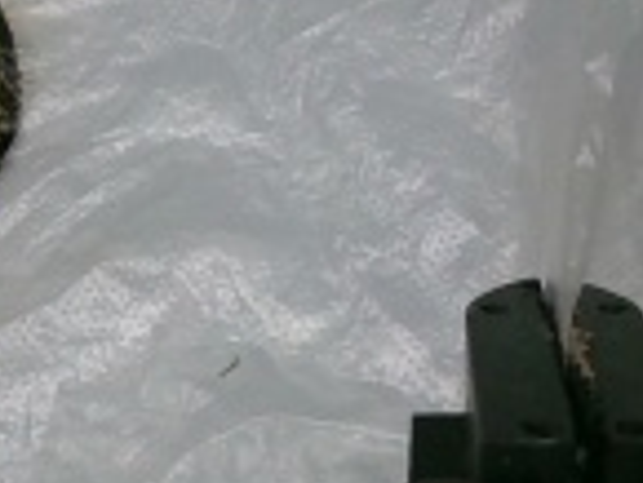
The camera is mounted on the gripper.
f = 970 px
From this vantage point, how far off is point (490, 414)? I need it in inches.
Close to 3.3 in.
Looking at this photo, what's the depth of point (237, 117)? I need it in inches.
The camera is 6.5 in from point (237, 117).
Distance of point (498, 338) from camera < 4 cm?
No
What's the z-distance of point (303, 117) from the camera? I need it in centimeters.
Close to 16.3 cm.
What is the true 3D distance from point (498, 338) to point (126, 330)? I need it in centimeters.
I'd say 6.8 cm.
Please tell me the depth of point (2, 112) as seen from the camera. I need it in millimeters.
I'd say 171 mm.
